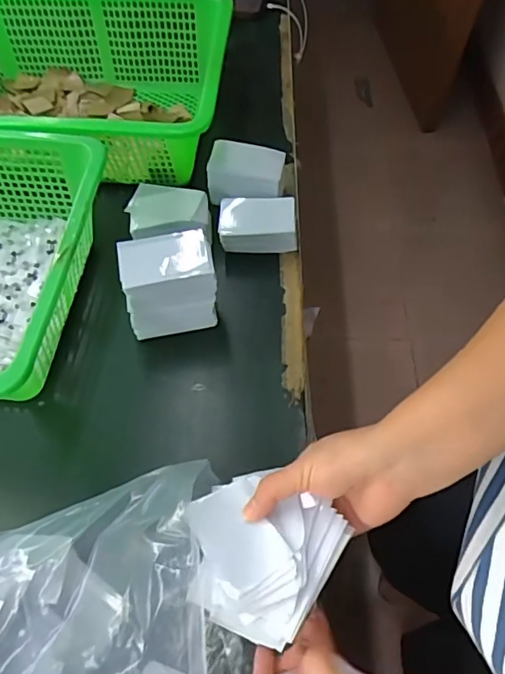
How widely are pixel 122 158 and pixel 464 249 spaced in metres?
1.226

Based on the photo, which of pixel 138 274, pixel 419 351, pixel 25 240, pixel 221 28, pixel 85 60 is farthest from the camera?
pixel 419 351

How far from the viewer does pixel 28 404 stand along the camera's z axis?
1.752 ft

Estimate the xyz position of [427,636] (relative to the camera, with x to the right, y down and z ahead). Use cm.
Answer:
(33.0, 56.6, 94.6)

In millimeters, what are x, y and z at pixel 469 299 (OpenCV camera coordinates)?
(636, -111, 1468)

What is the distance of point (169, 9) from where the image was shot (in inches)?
27.67

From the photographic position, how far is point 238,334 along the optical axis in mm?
573

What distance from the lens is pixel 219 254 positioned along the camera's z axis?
61.8 cm

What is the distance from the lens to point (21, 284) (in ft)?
1.893

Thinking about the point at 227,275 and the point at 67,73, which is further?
the point at 67,73

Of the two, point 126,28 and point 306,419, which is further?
point 126,28

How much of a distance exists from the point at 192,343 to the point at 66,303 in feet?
0.481

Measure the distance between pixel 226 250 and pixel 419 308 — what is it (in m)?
0.993

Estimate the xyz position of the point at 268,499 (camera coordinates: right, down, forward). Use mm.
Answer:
(12, 121, 372)

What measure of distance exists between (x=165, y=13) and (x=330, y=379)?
1015 mm

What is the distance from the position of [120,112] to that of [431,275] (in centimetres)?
107.4

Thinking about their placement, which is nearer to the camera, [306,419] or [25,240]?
[306,419]

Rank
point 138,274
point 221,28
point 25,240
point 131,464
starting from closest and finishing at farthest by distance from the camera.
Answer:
point 138,274 → point 131,464 → point 25,240 → point 221,28

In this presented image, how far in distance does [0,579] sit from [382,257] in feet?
4.392

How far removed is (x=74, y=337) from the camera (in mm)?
587

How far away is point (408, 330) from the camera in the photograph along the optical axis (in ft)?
4.737

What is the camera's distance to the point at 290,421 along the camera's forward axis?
0.523 metres

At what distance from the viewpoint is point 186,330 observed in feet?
1.846
